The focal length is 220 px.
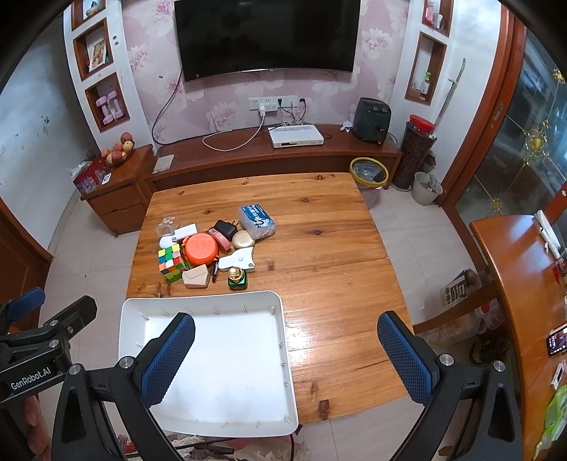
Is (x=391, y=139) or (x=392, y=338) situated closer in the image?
(x=392, y=338)

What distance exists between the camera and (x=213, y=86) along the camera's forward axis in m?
1.047

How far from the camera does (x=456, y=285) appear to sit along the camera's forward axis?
98.1cm

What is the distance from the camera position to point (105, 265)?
117.1 cm

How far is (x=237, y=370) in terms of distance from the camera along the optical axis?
1.171ft

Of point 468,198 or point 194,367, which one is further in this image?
point 468,198

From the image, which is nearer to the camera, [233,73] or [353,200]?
[353,200]

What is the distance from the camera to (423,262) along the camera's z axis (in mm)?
1237

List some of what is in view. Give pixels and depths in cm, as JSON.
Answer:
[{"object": "yellow-rimmed bin", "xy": [366, 172], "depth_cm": 128.3}]

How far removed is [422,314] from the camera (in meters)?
1.059

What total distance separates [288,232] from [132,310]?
0.399 metres

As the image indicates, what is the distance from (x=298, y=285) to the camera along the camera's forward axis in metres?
0.456

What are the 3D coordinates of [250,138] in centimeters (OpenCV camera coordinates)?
(-24.0, -73.2, 128.6)

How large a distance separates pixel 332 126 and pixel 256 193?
1.194 meters

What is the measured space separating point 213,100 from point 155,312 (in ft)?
4.478

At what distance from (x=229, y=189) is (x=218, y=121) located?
1.039 m

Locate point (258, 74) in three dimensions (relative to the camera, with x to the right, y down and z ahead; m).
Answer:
(-0.182, -1.113, 1.040)

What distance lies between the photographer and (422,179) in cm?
147.4
